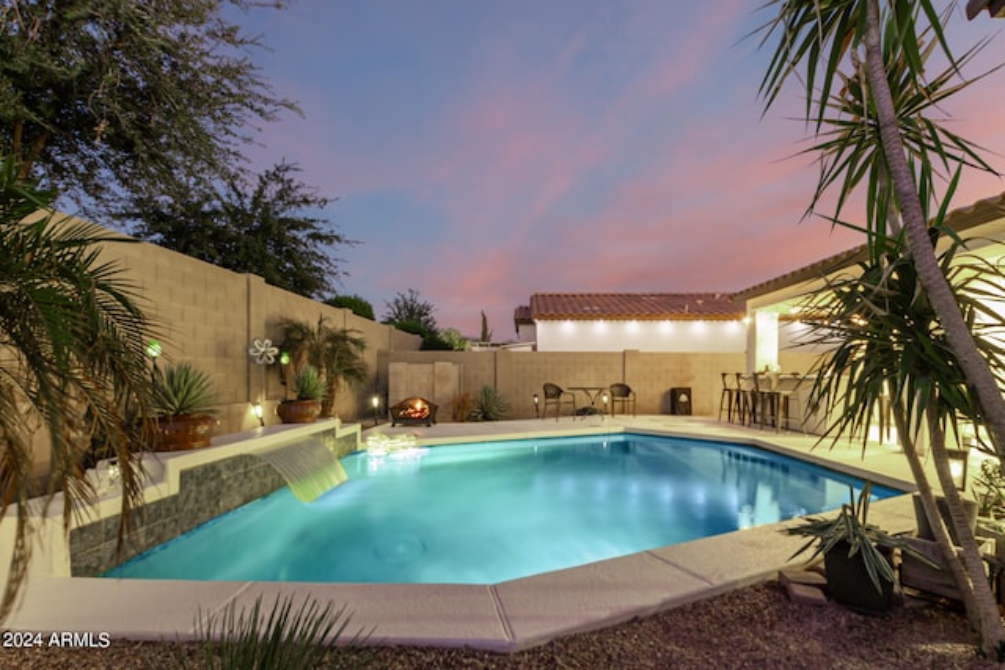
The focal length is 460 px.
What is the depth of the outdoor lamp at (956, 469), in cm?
394.5
